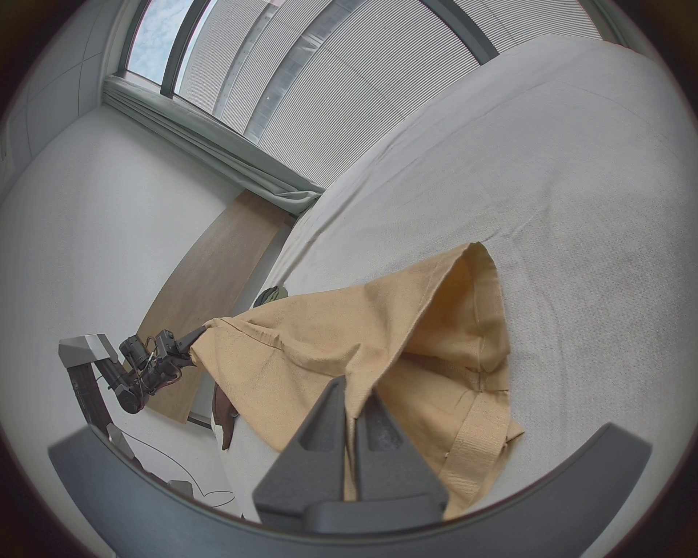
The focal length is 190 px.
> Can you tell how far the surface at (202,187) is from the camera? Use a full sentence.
The range from the camera to the surface at (202,187) is 1054 millimeters.
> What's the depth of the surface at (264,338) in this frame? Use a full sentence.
The distance between the lens and the surface at (264,338) is 213 millimeters.
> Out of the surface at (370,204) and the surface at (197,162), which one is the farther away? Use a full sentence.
Of the surface at (370,204) and the surface at (197,162), the more distant from the viewpoint is the surface at (197,162).
